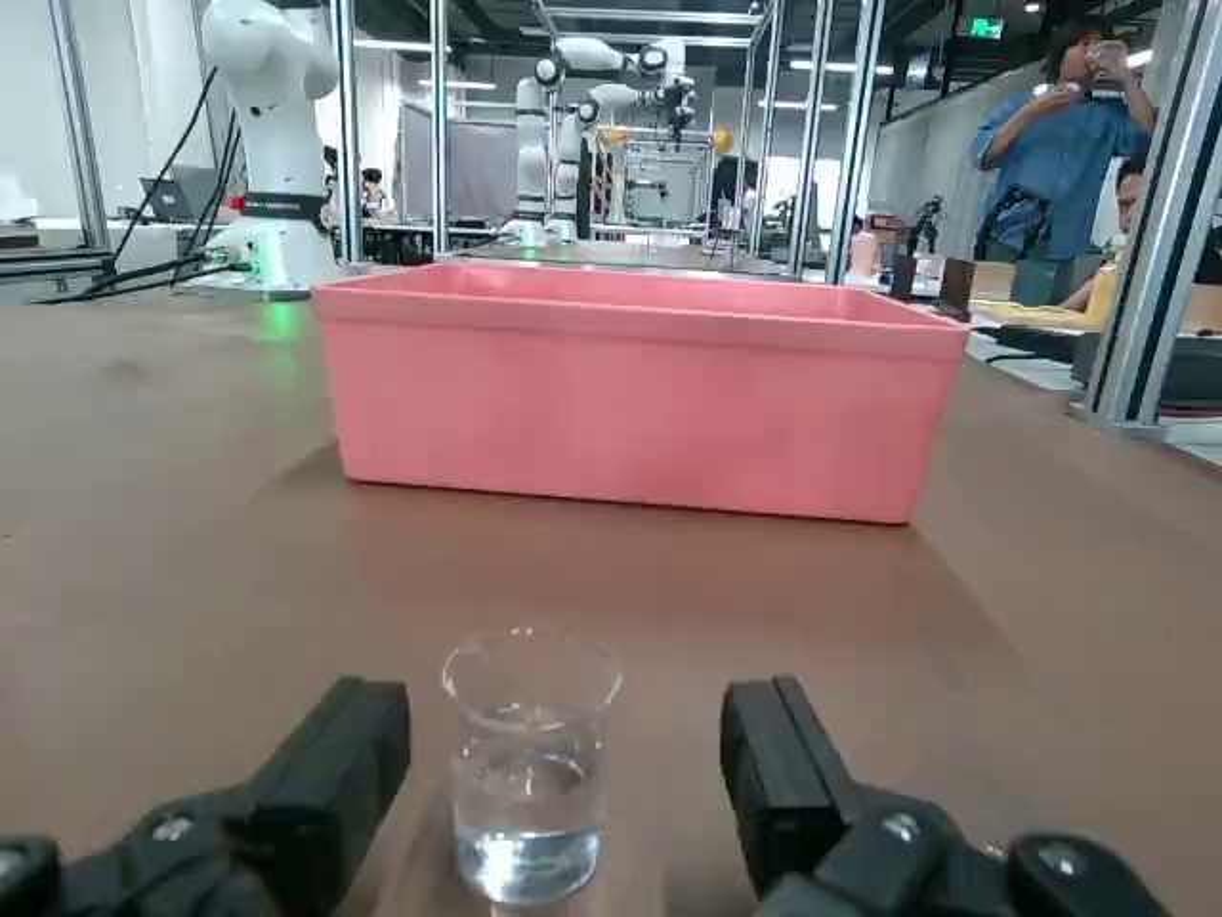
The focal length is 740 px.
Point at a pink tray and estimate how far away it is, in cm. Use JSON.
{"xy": [676, 390], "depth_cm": 35.6}
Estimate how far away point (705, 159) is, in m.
5.121
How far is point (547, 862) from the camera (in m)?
0.155
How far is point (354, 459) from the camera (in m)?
0.386
